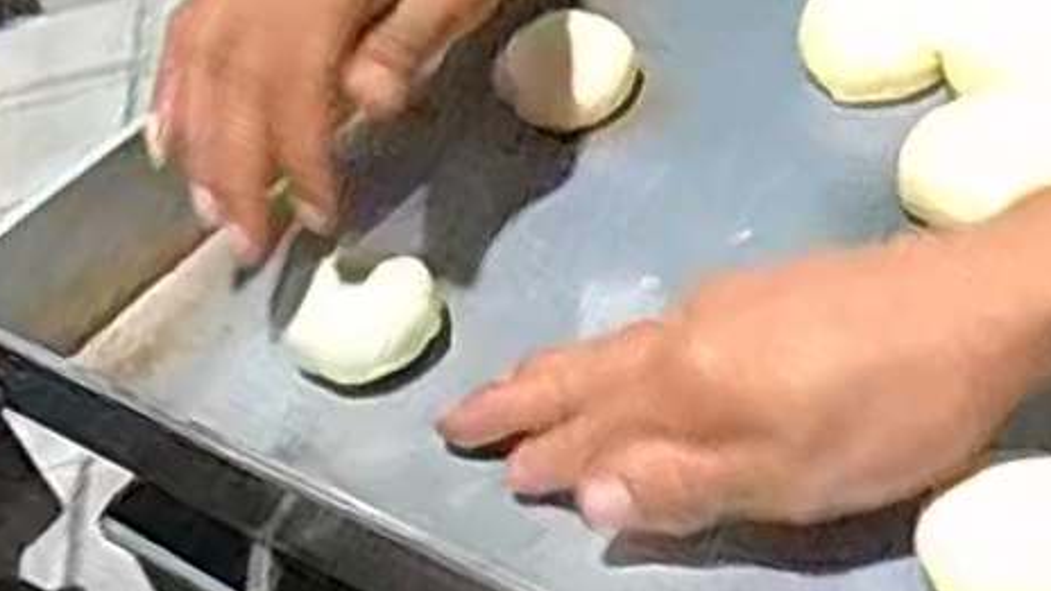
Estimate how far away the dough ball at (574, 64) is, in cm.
60.2
